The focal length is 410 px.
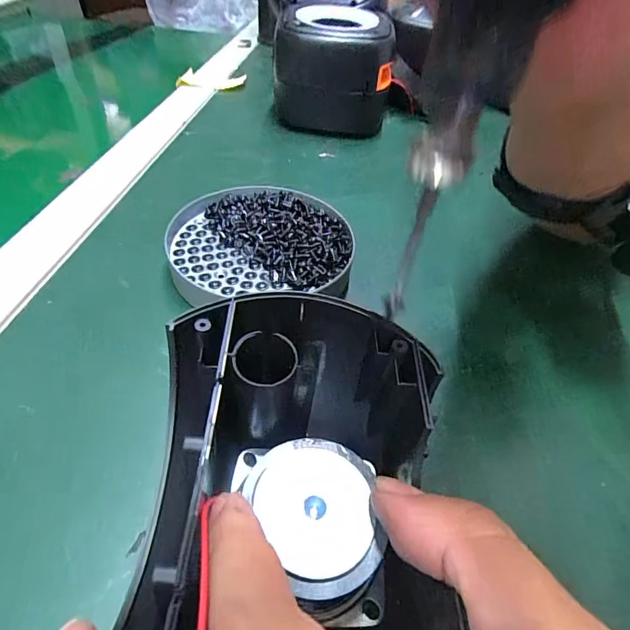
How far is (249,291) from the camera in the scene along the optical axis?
0.757 feet

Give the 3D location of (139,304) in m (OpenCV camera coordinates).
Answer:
(-0.101, -0.006, 0.230)

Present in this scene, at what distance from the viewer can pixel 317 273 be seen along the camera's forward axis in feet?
0.774

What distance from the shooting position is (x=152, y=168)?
322 millimetres

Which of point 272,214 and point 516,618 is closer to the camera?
point 516,618

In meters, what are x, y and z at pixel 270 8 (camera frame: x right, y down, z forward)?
(-0.061, -0.409, 0.558)

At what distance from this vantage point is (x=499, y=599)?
83 millimetres

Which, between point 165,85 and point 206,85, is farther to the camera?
point 165,85

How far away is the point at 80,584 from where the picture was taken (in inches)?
5.38

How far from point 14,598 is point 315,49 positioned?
39.7 cm

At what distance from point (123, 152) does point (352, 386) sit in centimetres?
31.2

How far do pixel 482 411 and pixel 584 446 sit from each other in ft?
0.150

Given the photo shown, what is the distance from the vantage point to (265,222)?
0.258m

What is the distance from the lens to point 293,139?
38.8 cm

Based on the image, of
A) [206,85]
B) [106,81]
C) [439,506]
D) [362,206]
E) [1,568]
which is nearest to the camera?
[439,506]

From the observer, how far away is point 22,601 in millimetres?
132

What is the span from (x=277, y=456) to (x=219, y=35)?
85.5 centimetres

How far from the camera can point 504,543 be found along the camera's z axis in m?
0.094

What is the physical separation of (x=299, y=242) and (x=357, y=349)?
0.107 metres

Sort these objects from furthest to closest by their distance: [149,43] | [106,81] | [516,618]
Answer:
[106,81] → [149,43] → [516,618]

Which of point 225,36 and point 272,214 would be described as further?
point 225,36

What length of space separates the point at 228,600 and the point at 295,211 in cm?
22.7

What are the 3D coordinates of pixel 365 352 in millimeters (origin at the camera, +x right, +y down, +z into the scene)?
(20, 15, 162)
